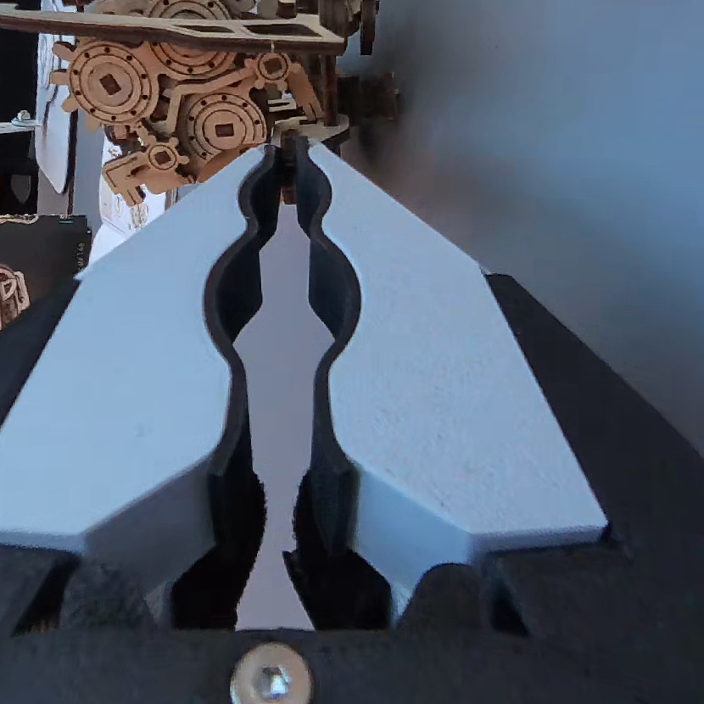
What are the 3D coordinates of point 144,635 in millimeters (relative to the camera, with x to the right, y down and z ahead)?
(-17, 21, 58)

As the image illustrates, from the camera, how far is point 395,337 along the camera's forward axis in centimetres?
8.8

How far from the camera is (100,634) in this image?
58 mm

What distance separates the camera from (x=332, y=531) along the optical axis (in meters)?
0.083

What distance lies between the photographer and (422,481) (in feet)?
0.241

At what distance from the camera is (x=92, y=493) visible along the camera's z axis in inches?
2.76

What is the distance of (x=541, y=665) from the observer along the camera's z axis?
0.059 meters

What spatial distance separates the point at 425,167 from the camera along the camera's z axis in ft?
0.551

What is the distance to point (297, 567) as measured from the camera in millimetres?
243

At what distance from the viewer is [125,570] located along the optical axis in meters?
0.071
